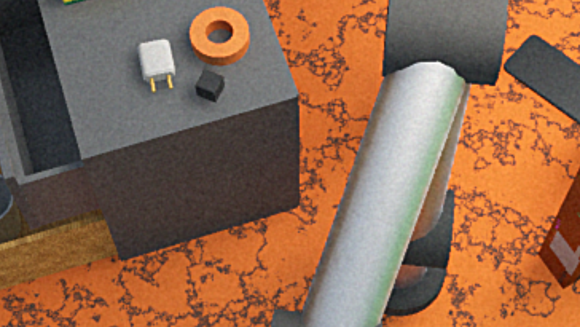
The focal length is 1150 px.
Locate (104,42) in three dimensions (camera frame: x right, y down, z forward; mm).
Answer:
(-212, -138, 1315)

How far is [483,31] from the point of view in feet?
3.234

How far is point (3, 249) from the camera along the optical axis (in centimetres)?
140.0

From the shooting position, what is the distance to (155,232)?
1472mm

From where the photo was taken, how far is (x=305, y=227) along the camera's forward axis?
60.51 inches

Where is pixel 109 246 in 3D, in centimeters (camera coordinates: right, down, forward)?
(-23.4, 10.7, 148.8)

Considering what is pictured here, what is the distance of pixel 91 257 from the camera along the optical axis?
4.924 feet

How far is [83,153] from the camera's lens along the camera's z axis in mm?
1252

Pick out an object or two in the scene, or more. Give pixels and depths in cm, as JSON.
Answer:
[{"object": "cube", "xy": [209, 85], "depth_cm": 126.1}, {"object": "plug", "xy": [156, 63], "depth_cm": 128.0}]

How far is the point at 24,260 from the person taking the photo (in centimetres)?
144.5

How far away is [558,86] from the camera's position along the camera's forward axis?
1619mm
